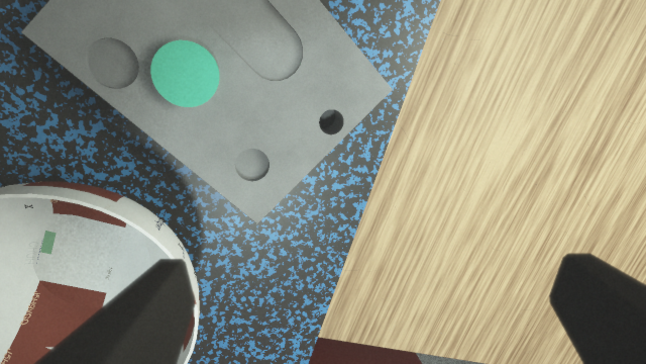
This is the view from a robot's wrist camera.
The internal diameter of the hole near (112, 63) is 30 mm.
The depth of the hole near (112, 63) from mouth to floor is 4 mm.
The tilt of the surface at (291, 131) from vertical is 90°.
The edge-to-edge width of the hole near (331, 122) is 19 mm.
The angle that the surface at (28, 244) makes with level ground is 36°.
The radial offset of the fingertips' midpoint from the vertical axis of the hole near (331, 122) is 37 mm.
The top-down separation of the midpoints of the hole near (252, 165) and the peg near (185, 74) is 75 mm.
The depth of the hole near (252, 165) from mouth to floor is 5 mm.
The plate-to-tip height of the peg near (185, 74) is 7 mm.
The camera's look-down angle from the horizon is 68°.
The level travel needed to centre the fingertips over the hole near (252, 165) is 35 mm.
